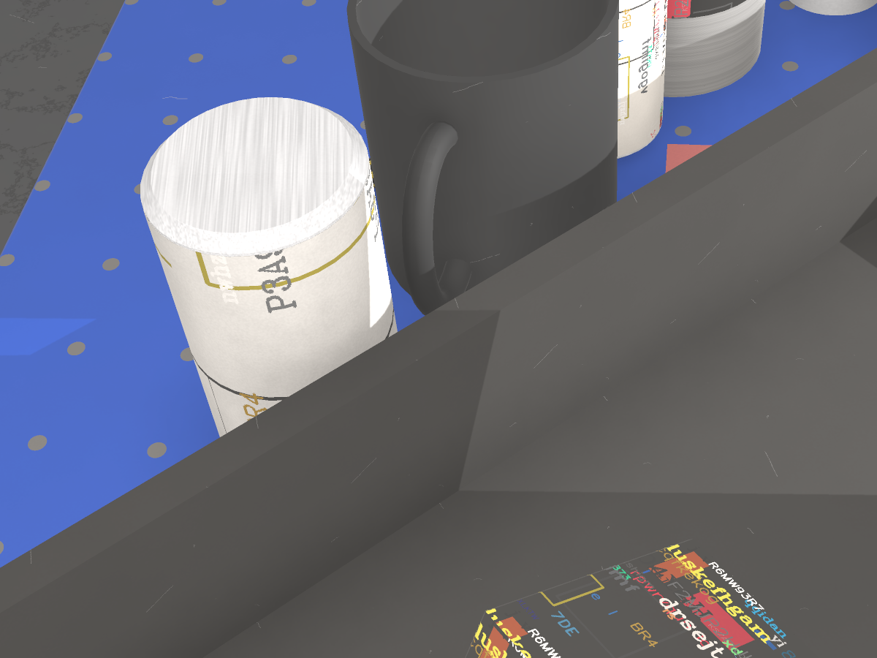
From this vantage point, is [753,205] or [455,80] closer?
[455,80]

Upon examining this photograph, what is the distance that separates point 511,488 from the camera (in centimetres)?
45.2

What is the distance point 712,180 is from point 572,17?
3.70 inches

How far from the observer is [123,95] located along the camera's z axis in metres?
0.618

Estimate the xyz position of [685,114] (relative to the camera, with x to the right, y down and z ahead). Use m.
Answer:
(0.103, -0.090, 0.575)

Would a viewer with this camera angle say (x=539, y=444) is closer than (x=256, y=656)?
No

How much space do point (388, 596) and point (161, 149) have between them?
0.153 meters

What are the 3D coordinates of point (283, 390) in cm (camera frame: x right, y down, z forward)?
(-4.7, 1.8, 41.4)

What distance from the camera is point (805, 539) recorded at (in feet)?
1.408

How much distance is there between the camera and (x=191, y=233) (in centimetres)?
37.5

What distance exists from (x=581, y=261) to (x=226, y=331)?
109mm

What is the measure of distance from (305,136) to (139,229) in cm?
18.2

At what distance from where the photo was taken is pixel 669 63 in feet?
1.872

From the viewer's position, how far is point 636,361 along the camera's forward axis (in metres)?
0.475

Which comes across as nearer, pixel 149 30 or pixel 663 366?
pixel 663 366

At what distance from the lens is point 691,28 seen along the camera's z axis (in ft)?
1.826

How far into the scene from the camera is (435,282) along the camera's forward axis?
0.448m
